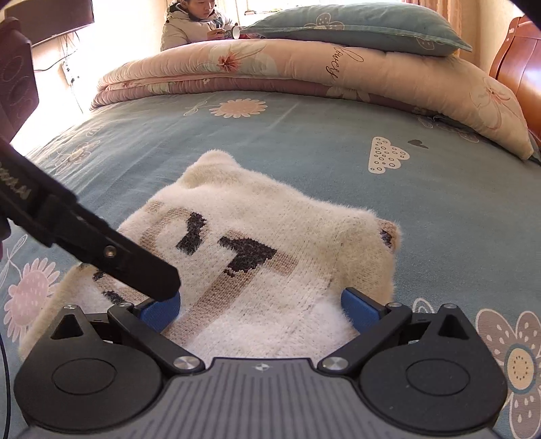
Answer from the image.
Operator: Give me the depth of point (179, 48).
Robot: Maybe 28in.
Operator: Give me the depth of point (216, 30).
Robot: Maybe 35in.
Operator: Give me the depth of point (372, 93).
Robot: Maybe 21in.
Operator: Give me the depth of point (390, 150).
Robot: Maybe 14in.
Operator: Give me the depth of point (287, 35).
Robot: Maybe 24in.
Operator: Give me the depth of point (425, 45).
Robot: Maybe 16in.
